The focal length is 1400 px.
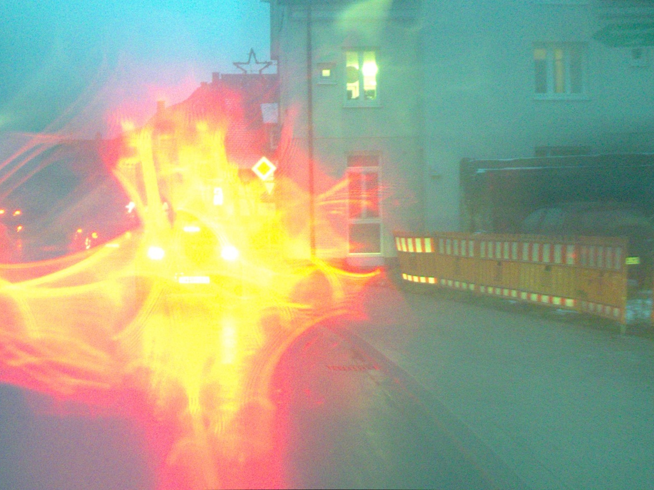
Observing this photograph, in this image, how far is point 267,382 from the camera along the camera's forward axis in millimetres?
44960

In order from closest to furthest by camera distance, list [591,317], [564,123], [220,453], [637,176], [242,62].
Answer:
[220,453], [591,317], [637,176], [564,123], [242,62]

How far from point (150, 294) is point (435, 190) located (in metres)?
13.5

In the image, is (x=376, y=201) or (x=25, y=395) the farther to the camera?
(x=376, y=201)

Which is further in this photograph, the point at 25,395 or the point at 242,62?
the point at 242,62

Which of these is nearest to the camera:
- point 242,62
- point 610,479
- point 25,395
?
point 610,479

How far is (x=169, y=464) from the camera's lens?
335 inches

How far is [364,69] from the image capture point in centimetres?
3523

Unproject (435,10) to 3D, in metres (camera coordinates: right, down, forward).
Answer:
(2.69, -5.75, 34.51)

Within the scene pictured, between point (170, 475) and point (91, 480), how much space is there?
0.44 metres

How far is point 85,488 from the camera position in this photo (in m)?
7.73

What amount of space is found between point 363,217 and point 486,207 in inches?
302

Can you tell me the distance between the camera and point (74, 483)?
7784 millimetres

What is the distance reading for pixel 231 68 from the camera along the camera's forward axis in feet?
147

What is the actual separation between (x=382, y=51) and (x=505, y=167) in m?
6.69

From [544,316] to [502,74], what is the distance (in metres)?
16.2

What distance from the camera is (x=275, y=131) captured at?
44.9 meters

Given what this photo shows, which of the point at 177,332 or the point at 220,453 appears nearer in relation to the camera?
the point at 220,453

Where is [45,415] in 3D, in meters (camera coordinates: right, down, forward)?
(-2.08, 1.25, 10.36)

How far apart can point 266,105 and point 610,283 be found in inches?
1124

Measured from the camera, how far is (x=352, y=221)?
35127 mm

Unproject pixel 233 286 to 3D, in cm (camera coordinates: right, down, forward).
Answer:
(-153, 68, 2298)

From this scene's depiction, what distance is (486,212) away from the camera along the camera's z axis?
91.4 ft
